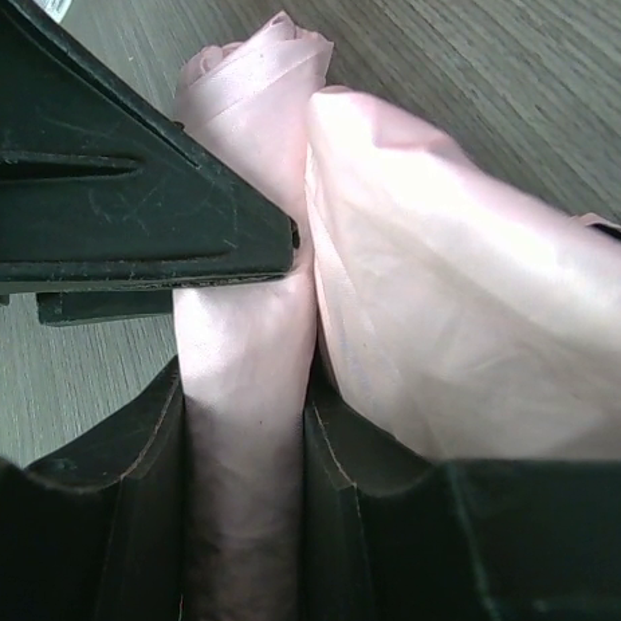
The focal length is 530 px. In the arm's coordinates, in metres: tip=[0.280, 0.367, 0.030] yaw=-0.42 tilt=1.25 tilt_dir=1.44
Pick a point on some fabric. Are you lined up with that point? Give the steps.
Fabric: pixel (240, 322)
Going straight down, the gripper lands at: (245, 371)
Offset right in the picture ≈ 0.027 m
Offset up in the picture ≈ 0.004 m
Picture right, in the arm's axes = (cos(yaw), sin(yaw)) = (cos(-0.42), sin(-0.42)) = (0.913, -0.408)
Picture up, in the arm's axes = (-sin(yaw), cos(yaw)) = (0.408, 0.913)
Move = offset right · picture right + offset up · picture up = 0.027 · (0.913, -0.408) + 0.004 · (0.408, 0.913) = (0.026, -0.007) m
Target = tip + move = (0.280, 0.367) + (0.026, -0.007) = (0.306, 0.360) m
Distance to move = √(0.026² + (-0.007)²) = 0.027 m
Lined up (within 0.02 m)? 0.027 ≥ 0.02, so no
